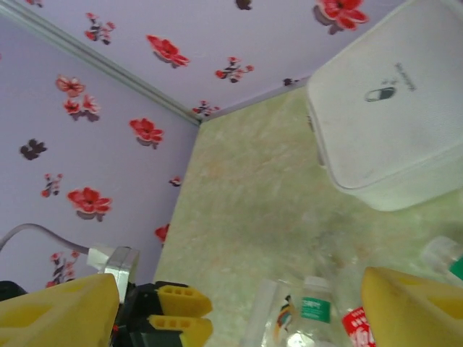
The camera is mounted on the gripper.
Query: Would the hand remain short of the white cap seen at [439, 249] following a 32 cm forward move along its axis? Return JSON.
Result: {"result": false}
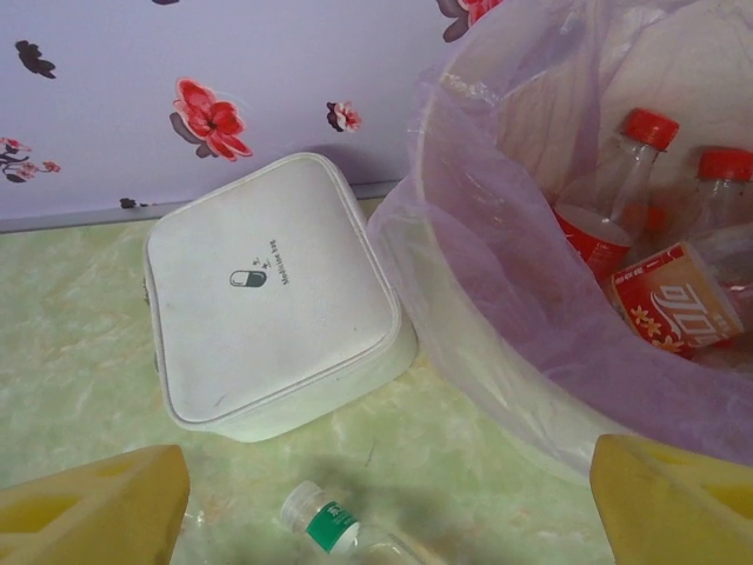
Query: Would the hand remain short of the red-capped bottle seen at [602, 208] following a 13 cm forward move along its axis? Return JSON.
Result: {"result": true}
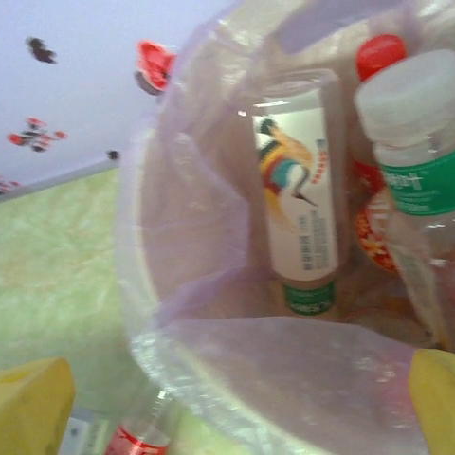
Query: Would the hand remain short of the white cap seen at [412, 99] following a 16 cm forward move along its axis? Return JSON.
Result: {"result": false}
